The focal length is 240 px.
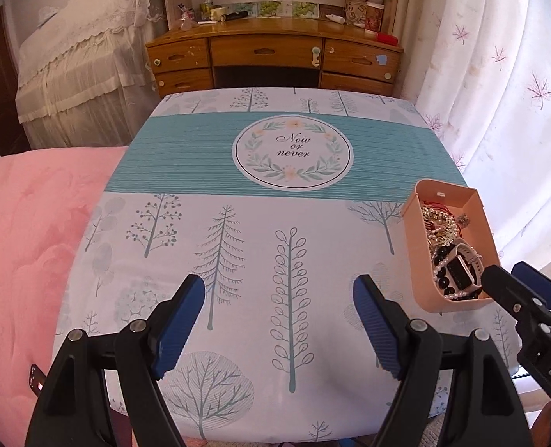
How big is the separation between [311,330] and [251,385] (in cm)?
8.7

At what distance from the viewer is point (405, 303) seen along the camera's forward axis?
0.242 m

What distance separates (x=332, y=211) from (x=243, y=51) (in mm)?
923

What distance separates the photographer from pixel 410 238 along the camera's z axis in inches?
11.01

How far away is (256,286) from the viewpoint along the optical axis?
26.2 cm

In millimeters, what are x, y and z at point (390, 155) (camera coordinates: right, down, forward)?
(208, -122, 386)

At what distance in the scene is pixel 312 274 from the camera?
0.883 ft

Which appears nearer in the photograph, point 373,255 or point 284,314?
point 284,314

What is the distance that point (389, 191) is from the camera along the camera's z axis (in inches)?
13.30

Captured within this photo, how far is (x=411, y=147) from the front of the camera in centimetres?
40.1

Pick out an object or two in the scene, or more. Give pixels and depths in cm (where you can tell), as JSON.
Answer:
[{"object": "wooden desk", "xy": [274, 54], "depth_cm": 84.0}, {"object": "pink quilt", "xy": [25, 245]}, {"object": "teal band", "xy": [176, 160]}]

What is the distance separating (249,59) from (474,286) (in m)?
1.098

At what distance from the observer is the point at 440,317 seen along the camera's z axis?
227mm

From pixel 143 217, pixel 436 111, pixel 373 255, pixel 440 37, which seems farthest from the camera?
pixel 436 111

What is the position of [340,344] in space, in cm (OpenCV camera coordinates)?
(6.7, 12.8, 22.3)

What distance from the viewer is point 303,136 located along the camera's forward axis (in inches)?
16.09

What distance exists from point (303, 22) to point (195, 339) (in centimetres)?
135.1

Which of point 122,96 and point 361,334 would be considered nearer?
point 361,334
